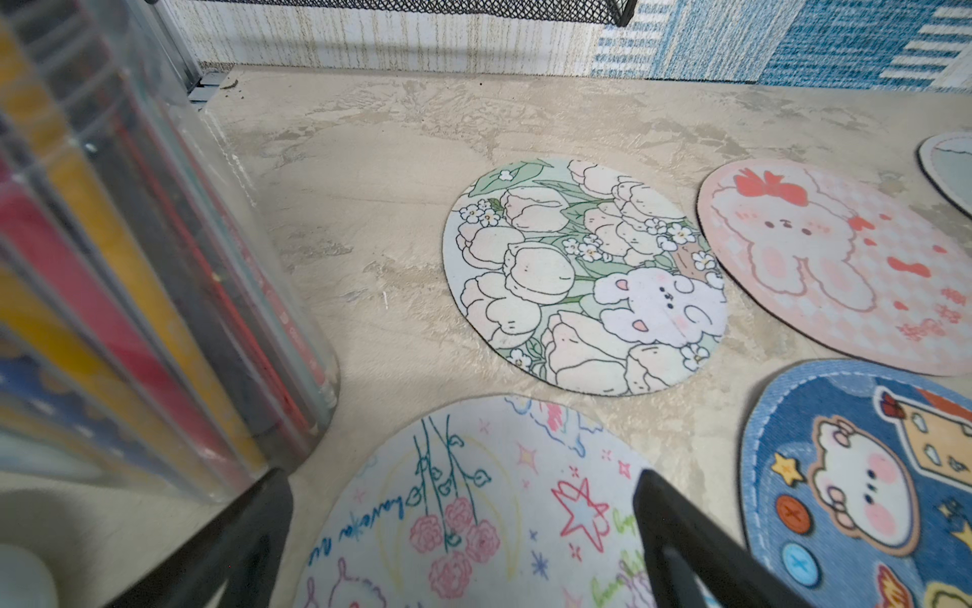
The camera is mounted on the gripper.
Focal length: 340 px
the pink coaster at (835, 256) or the blue-rimmed coaster at (855, 459) closer to fingers
Reply in plain English. The blue-rimmed coaster.
